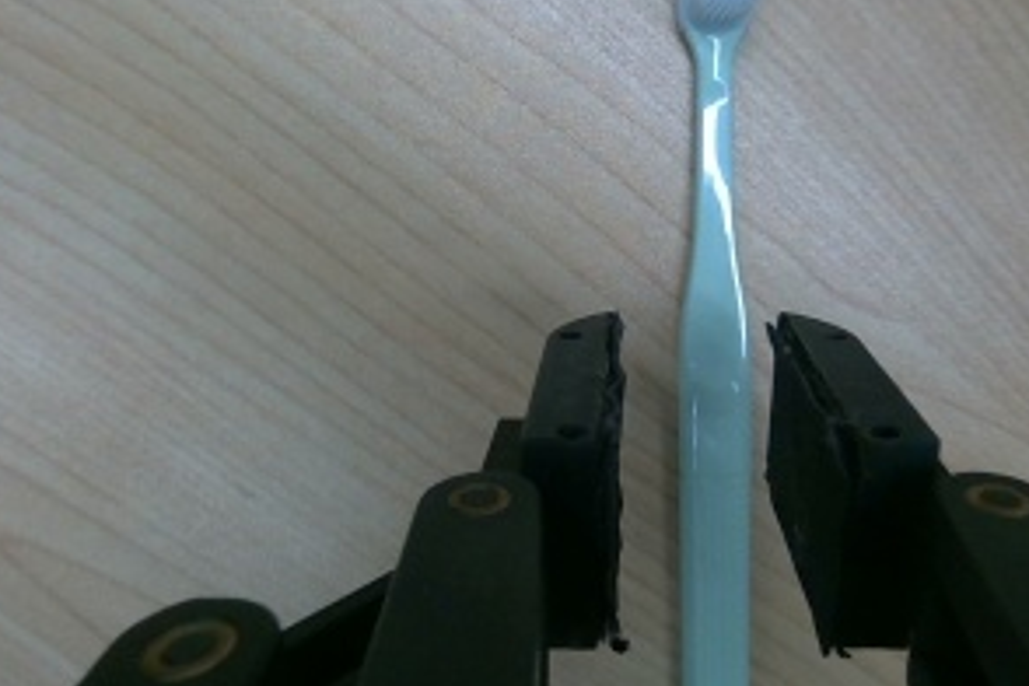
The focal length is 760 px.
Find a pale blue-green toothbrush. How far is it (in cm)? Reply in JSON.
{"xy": [715, 260], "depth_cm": 13.0}
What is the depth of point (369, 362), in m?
0.133
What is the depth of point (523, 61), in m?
0.127
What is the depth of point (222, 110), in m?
0.125
